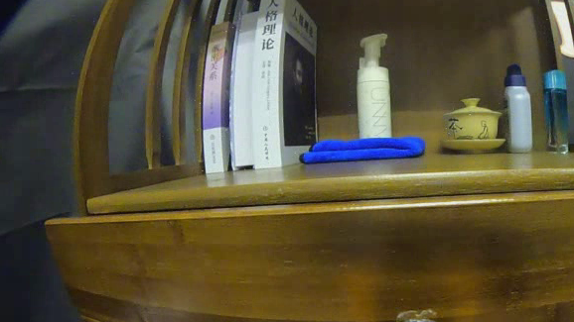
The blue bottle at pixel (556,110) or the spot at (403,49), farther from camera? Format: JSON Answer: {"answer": "spot at (403,49)"}
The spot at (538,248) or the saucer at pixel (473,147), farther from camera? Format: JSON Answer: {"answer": "saucer at pixel (473,147)"}
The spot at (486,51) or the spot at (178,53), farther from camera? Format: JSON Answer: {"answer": "spot at (486,51)"}
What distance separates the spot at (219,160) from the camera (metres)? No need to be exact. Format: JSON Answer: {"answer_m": 0.43}
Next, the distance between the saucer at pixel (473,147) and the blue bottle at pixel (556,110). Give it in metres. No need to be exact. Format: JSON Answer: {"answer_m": 0.16}
